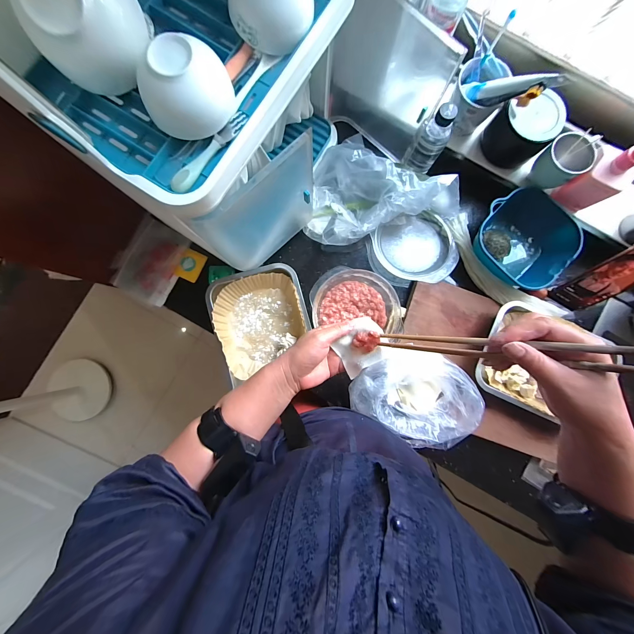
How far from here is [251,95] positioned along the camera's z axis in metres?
0.319

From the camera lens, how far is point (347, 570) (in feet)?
0.609

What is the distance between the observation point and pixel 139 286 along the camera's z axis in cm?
55.7

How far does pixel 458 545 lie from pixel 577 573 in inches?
7.96

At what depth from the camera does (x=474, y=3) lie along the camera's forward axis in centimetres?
58.4

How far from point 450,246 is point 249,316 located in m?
0.450

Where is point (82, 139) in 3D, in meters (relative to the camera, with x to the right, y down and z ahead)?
(-0.222, -0.168, 0.256)

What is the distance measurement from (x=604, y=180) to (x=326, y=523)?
2.238 ft

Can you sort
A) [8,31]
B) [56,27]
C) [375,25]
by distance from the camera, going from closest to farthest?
1. [56,27]
2. [8,31]
3. [375,25]

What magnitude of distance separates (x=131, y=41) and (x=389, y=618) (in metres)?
0.537

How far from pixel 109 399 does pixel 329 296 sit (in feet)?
4.237

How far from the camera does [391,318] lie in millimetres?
552

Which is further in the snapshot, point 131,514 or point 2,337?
point 2,337

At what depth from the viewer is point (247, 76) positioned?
0.319 metres

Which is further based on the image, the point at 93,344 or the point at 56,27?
the point at 93,344

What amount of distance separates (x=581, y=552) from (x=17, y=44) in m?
0.772

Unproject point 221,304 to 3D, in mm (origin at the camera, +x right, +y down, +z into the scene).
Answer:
(-195, -26, 550)

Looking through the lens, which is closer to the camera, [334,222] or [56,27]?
[56,27]

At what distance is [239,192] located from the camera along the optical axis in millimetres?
332

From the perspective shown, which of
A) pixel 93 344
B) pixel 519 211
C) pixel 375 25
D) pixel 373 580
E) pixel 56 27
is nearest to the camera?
pixel 373 580

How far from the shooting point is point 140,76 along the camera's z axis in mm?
265

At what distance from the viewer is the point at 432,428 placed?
0.498 m

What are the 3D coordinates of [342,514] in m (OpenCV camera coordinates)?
(0.022, 0.167, 0.228)
